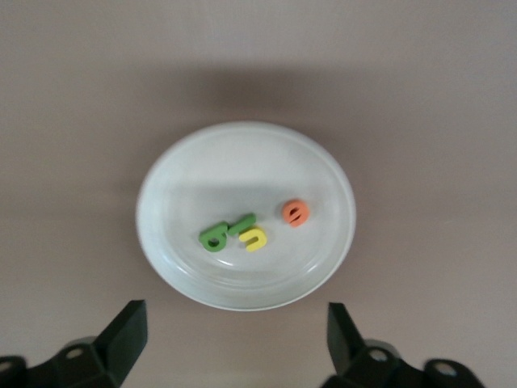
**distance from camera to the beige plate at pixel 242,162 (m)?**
roughly 0.282 metres

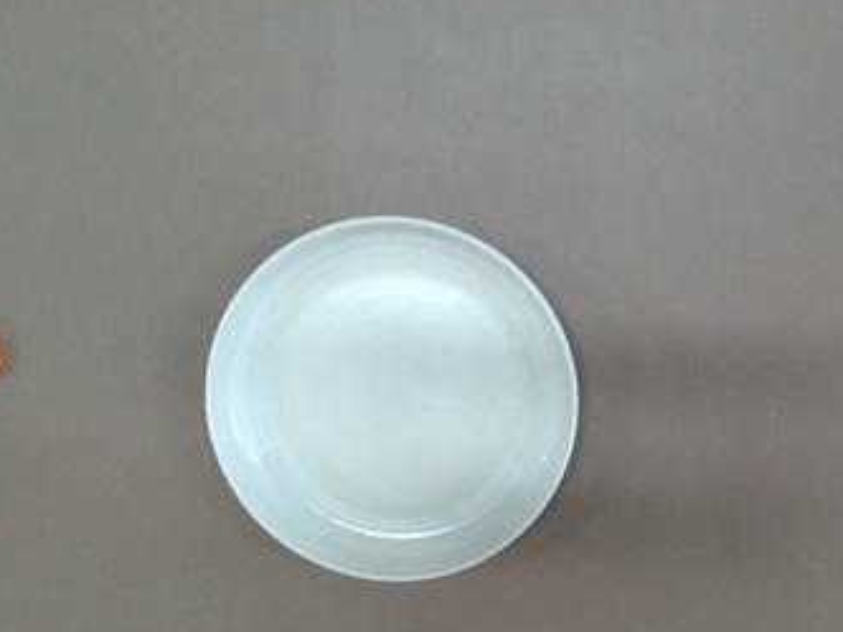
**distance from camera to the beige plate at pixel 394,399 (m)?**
roughly 0.542 metres

